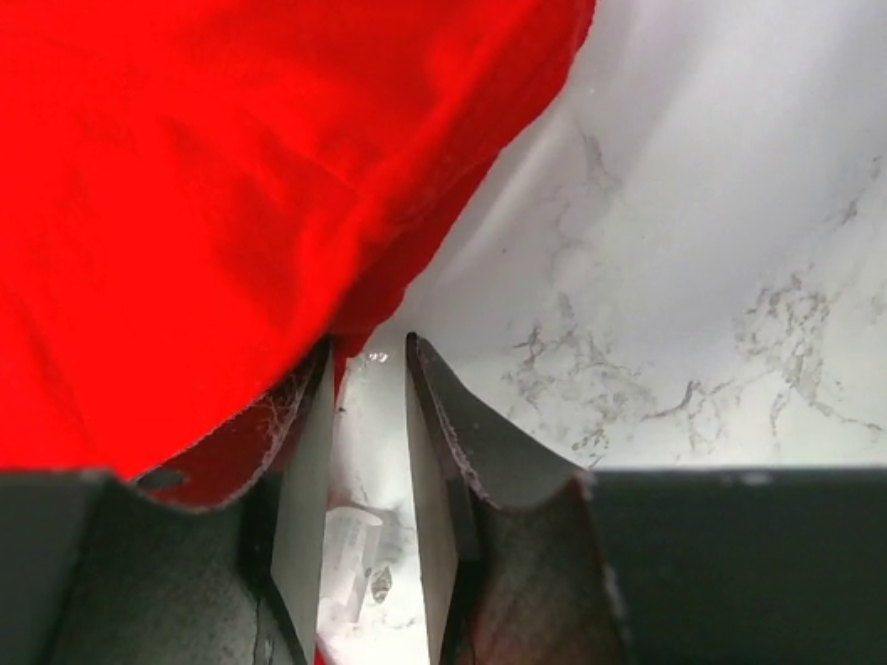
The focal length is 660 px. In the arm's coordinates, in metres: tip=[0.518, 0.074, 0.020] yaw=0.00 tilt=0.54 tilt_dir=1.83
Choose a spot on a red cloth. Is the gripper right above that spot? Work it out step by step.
Red cloth: at (175, 109)
Where the gripper would land: (370, 349)
Error right in the picture ≈ -0.038 m
Error up in the picture ≈ 0.054 m
Picture right, in the arm's axes = (cos(yaw), sin(yaw)) = (cos(0.00), sin(0.00)) = (1.000, 0.000)
Picture up, in the arm's axes = (-sin(yaw), cos(yaw)) = (0.000, 1.000)
Move = error right × picture right + error up × picture up = -0.038 × (1.000, 0.000) + 0.054 × (0.000, 1.000) = (-0.038, 0.054) m
Target = tip + move = (0.518, 0.074) + (-0.038, 0.054) = (0.480, 0.128) m
Distance to move = √((-0.038)² + 0.054²) = 0.066 m
Lined up (within 0.02 m)? 0.066 ≥ 0.02, so no
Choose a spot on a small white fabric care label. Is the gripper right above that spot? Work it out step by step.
Small white fabric care label: at (351, 529)
Where the gripper would land: (370, 349)
Error right in the picture ≈ -0.006 m
Error up in the picture ≈ -0.057 m
Picture right, in the arm's axes = (cos(yaw), sin(yaw)) = (cos(0.00), sin(0.00)) = (1.000, 0.000)
Picture up, in the arm's axes = (-sin(yaw), cos(yaw)) = (0.000, 1.000)
Move = error right × picture right + error up × picture up = -0.006 × (1.000, 0.000) + (-0.057) × (0.000, 1.000) = (-0.006, -0.057) m
Target = tip + move = (0.518, 0.074) + (-0.006, -0.057) = (0.512, 0.017) m
Distance to move = √((-0.006)² + (-0.057)²) = 0.057 m
Lined up (within 0.02 m)? 0.057 ≥ 0.02, so no
